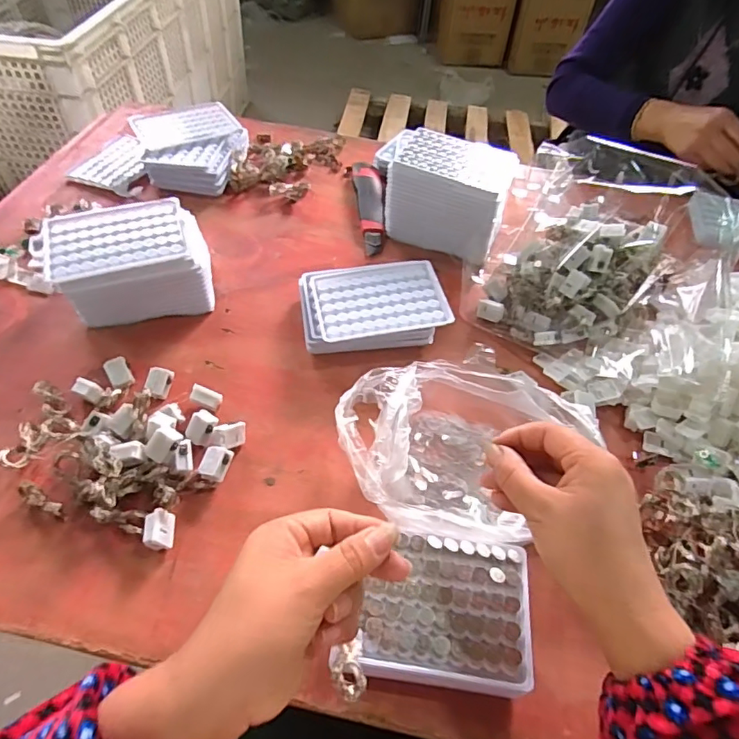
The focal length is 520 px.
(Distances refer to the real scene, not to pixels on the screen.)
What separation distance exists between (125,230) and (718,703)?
567 millimetres

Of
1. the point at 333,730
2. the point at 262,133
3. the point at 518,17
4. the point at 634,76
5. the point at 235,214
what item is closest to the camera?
the point at 333,730

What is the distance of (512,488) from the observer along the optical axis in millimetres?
324

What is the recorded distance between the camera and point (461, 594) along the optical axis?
362 millimetres

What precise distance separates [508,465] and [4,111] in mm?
1231

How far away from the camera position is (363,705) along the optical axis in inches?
13.33

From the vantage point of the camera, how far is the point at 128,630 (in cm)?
35.9

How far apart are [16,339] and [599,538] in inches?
21.19

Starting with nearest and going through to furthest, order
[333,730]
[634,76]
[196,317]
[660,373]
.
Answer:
[333,730] → [660,373] → [196,317] → [634,76]

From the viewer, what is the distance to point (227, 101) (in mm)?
1634

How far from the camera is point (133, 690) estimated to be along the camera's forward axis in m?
0.241

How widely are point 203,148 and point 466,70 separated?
184.6 centimetres

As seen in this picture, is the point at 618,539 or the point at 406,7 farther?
the point at 406,7

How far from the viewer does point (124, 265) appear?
0.485 metres

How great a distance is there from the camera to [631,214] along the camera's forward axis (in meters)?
0.515

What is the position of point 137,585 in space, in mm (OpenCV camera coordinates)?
(-171, 159, 379)

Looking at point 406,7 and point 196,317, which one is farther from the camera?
point 406,7

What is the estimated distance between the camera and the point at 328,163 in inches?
28.89

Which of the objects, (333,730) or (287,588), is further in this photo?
(333,730)

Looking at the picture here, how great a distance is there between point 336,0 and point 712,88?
2.023m

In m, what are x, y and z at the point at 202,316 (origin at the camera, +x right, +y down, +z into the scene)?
(-0.176, -0.056, 0.544)

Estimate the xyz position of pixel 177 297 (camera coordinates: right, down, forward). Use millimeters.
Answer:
(-194, -73, 520)

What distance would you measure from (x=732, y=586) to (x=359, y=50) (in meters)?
2.476
